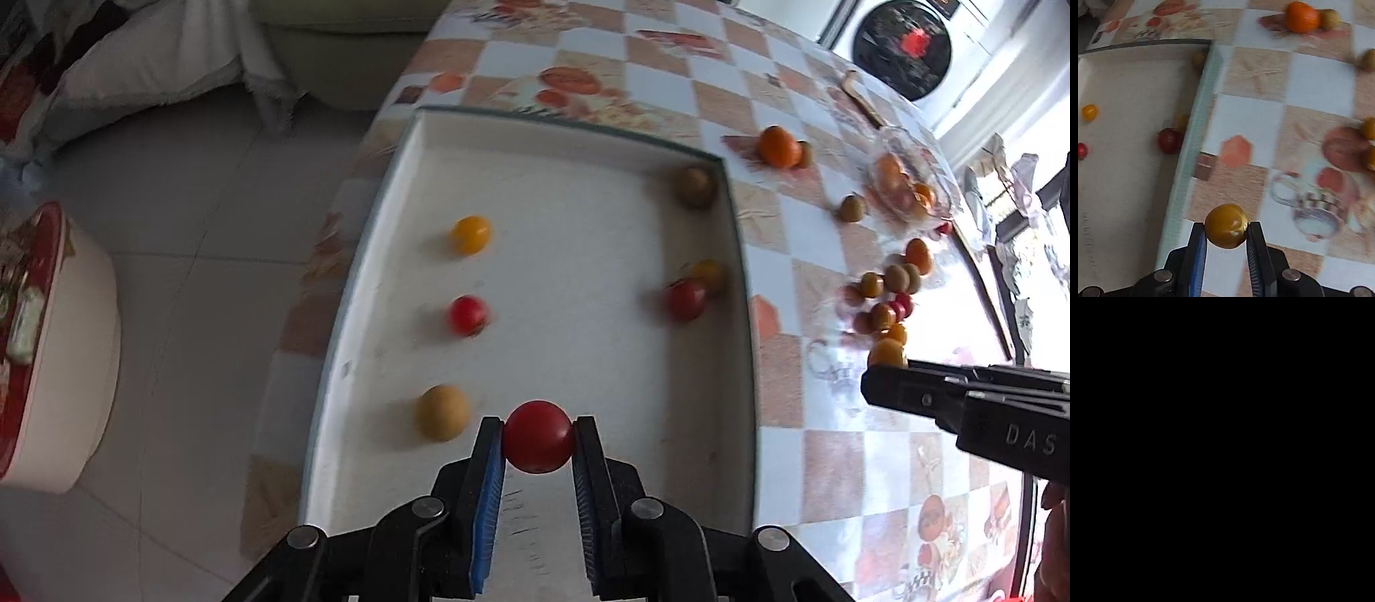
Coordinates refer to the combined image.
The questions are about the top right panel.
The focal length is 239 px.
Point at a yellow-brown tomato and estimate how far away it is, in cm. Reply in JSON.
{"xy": [1226, 226], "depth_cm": 11.1}
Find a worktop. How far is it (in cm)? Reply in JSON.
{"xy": [1308, 80], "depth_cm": 21.3}
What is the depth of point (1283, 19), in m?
0.231
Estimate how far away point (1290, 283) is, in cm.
6.9
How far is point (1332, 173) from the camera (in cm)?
19.3
